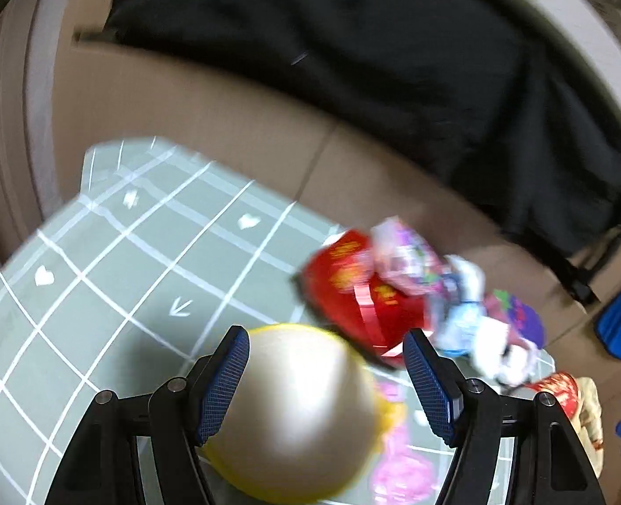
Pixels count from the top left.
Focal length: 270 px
If I'm looking through this camera, how far away is the pink spoon @ (x=401, y=467) (m)? Reply in plain English.
=> Looks like 0.128 meters.
Of point (x=142, y=161) and the bench @ (x=102, y=269), which one is farther from the camera? Reply in plain English.
=> I think point (x=142, y=161).
How far away from the viewer does point (x=393, y=80) sit (m)? Reply in plain English.
=> Depth: 0.163 meters.
What distance separates the crushed red can @ (x=359, y=295) from the bench @ (x=102, y=269) (m)? Reply in plain English.
=> Best guess: 0.169 meters.
